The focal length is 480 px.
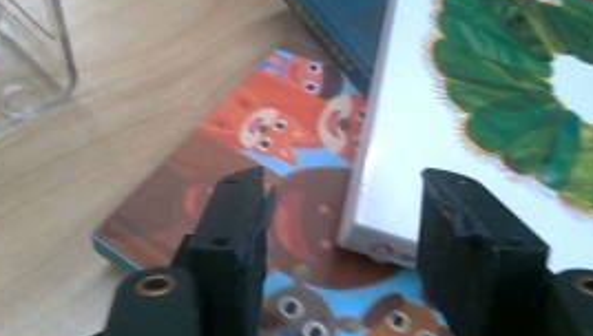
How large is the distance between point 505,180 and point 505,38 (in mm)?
65

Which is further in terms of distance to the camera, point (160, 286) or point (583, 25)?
point (583, 25)

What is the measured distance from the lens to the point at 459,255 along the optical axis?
8.2cm

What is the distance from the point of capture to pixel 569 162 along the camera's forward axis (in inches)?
5.90

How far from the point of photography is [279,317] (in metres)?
0.129

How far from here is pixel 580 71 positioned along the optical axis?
0.581 ft

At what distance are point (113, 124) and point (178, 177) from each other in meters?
0.047

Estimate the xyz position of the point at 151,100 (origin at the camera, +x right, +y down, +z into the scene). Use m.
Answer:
(-0.055, -0.025, 0.186)

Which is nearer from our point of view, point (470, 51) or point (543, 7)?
point (470, 51)

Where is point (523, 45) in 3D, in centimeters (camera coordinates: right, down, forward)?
(8.3, -4.5, 17.9)

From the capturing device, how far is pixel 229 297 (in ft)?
0.238

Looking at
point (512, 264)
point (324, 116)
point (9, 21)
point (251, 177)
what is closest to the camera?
point (512, 264)

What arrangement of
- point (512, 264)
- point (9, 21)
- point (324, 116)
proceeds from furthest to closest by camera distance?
point (9, 21), point (324, 116), point (512, 264)

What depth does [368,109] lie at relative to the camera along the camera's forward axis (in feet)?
0.524

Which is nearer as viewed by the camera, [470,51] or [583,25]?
[470,51]

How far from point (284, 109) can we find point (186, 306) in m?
0.111

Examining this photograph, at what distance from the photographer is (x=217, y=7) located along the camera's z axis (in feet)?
0.724

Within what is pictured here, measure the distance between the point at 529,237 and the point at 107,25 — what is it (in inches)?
7.33

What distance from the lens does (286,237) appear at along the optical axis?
0.466 ft

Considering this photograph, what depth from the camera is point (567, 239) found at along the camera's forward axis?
13.1cm

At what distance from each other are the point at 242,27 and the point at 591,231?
15.7 centimetres

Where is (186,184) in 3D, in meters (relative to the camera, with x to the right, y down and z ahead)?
(-0.033, 0.005, 0.145)

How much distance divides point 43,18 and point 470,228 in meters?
0.170
